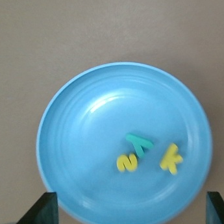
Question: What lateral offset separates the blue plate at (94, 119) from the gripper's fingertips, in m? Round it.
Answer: 0.05 m left

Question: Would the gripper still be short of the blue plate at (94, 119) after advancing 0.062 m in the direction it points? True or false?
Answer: true

